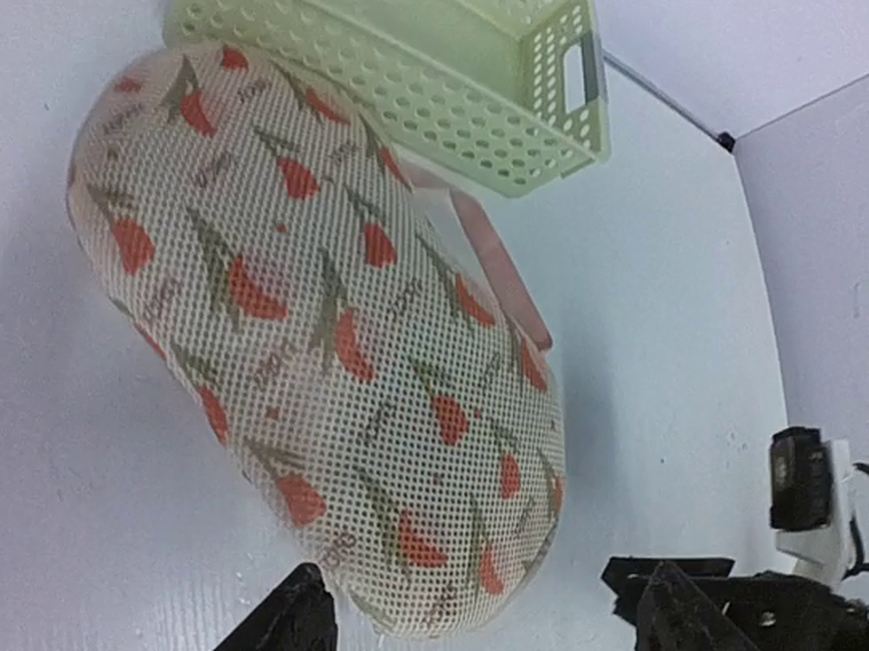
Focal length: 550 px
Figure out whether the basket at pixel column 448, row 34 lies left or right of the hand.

left

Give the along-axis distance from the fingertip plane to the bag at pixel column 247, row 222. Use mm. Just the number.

134

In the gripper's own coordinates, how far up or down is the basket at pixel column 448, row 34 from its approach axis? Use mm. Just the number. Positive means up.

+118

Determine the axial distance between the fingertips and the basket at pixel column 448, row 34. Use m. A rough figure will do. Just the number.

0.40

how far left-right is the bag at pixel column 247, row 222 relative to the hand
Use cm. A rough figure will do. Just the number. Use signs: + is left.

+10

